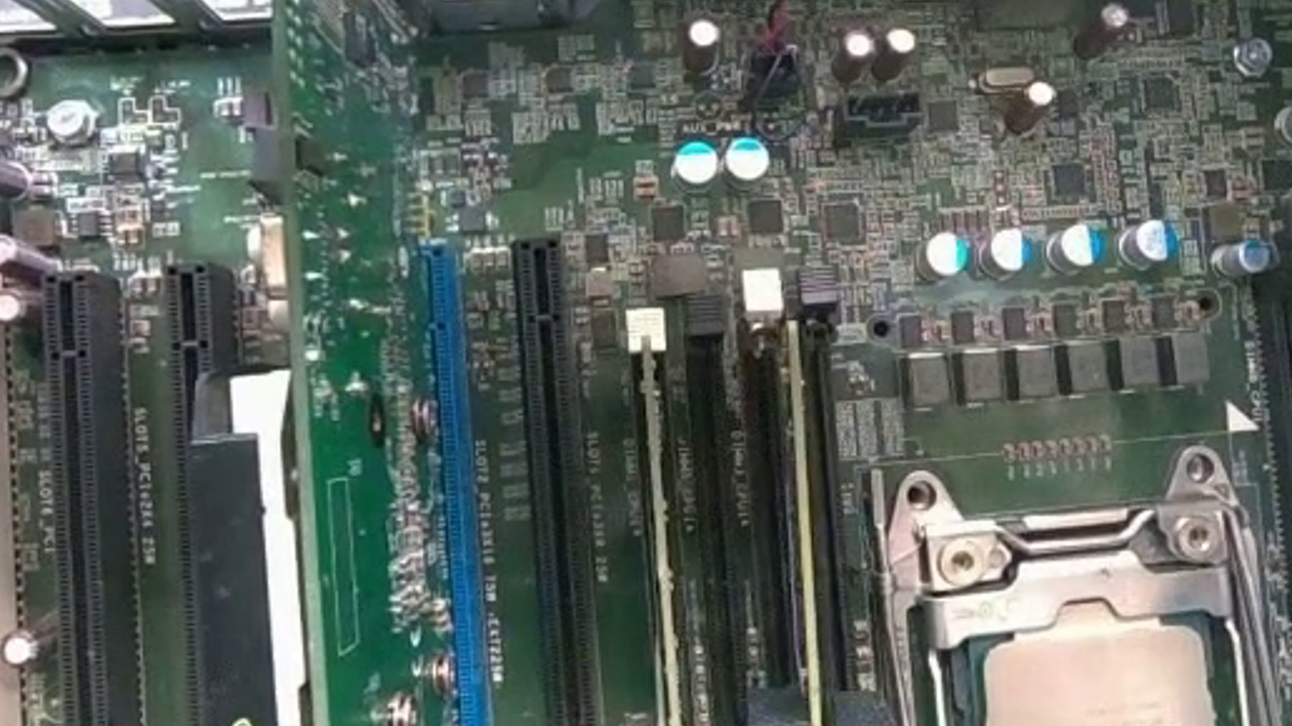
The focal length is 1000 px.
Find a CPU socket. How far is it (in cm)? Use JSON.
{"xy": [1092, 692], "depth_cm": 18.3}
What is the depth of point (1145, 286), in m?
0.196
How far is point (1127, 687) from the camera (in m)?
0.184
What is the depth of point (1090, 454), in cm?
19.3
